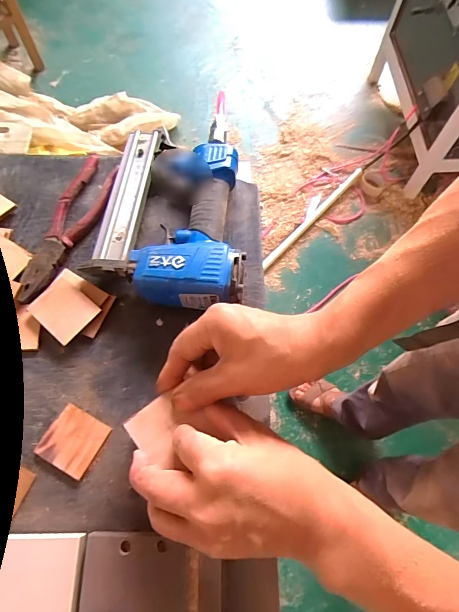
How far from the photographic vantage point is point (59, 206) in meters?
0.441

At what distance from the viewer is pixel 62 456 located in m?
0.347

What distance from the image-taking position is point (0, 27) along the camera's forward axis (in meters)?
1.612

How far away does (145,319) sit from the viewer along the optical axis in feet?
1.327

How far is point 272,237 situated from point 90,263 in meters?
1.074

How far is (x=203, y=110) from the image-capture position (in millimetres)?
1630

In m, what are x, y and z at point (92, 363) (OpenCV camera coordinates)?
(-0.139, 0.058, 0.387)

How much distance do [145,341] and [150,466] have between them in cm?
14.1

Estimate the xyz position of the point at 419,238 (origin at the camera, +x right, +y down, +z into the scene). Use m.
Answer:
(0.133, -0.047, 0.266)

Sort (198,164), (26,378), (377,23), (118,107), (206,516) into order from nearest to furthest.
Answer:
(206,516), (26,378), (198,164), (118,107), (377,23)

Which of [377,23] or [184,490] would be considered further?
[377,23]

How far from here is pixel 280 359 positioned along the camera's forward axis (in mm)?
271

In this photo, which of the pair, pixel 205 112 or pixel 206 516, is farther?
pixel 205 112

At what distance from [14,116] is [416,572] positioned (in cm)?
155.5

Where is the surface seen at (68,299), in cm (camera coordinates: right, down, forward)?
(-16.7, -0.7, 39.5)

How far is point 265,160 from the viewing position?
1.552 metres

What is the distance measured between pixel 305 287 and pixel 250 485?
1136mm

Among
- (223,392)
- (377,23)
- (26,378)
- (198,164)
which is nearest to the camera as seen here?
(223,392)

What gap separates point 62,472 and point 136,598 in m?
0.120

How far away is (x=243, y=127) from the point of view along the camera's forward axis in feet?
5.299

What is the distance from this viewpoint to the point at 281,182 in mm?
1507

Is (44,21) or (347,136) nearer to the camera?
(347,136)

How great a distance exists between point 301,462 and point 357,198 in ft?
4.604
